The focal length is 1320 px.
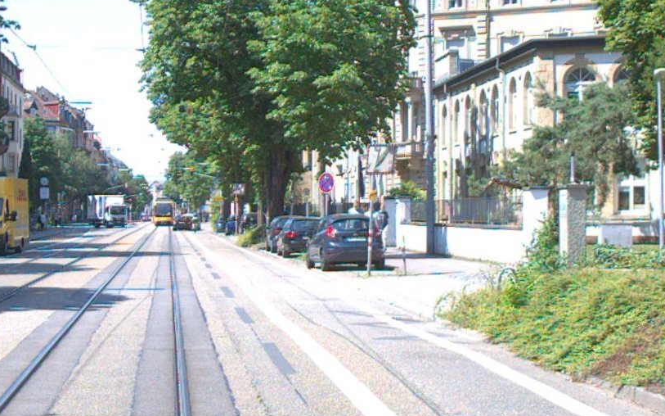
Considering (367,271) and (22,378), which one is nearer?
(22,378)

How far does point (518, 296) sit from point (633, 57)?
29651 mm

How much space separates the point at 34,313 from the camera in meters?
19.2

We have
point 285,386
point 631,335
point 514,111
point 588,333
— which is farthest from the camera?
point 514,111

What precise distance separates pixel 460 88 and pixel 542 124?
47.7ft

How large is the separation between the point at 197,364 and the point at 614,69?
43079 mm

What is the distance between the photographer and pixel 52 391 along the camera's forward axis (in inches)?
435

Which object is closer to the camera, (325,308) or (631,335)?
(631,335)

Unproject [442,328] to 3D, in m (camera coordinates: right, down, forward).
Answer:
(1.53, 1.62, 18.88)

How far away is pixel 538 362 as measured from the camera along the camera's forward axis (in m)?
14.5

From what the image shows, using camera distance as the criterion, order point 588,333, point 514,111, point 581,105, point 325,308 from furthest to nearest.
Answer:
1. point 514,111
2. point 581,105
3. point 325,308
4. point 588,333

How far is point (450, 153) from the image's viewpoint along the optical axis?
7098cm

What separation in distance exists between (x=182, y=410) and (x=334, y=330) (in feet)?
24.2

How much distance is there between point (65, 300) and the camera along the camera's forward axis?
872 inches

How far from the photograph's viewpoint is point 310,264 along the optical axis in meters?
37.9

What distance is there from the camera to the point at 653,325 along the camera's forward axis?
43.7 feet

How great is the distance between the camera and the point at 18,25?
49145mm

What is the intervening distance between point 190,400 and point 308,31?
33.1 metres

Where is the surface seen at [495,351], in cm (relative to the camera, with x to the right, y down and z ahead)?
(186, 157, 1544)

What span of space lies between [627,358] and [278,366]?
10.9 feet

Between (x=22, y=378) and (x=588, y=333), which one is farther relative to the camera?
(x=588, y=333)

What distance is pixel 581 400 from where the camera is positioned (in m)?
11.5

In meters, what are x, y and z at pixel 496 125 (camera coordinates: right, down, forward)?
(7.56, -3.64, 62.73)
